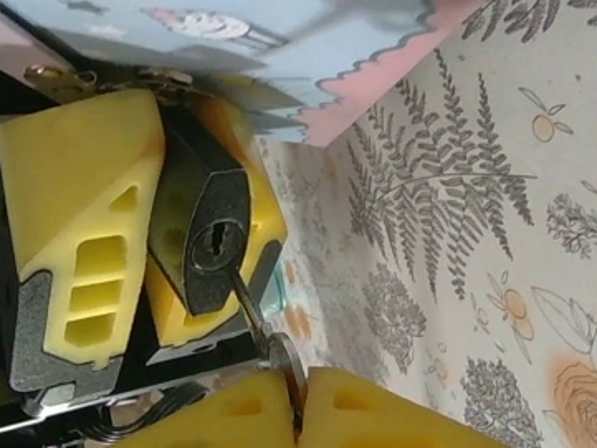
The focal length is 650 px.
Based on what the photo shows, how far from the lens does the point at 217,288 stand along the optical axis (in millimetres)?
133

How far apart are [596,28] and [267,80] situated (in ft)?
0.31

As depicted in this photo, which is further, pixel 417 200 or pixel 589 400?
pixel 417 200

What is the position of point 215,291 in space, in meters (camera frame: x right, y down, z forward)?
(-0.017, 0.014, 0.133)

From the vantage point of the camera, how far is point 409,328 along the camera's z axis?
0.31 metres

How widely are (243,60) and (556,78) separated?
110mm

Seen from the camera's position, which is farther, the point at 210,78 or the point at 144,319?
the point at 144,319

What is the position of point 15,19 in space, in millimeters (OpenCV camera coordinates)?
(-36, -26, 79)

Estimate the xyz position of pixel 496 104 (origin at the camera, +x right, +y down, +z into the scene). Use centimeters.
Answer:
(6.1, -3.7, 19.7)

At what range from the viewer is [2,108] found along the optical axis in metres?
0.18

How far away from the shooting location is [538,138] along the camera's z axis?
0.18m

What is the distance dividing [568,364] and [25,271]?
0.16m

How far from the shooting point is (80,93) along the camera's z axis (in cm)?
12.4

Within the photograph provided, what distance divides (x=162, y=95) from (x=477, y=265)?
151 millimetres

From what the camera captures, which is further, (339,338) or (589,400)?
(339,338)

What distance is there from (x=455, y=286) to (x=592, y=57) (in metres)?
0.12

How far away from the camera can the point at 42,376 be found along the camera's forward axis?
143 mm

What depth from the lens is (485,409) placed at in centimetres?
26.3

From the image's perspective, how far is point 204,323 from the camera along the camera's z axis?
0.16 m

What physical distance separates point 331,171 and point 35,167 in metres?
0.24

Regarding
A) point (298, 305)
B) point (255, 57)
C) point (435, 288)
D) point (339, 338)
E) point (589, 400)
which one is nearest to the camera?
point (255, 57)

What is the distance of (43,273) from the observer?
122mm

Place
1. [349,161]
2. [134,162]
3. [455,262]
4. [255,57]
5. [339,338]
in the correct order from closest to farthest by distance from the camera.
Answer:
[255,57], [134,162], [455,262], [349,161], [339,338]
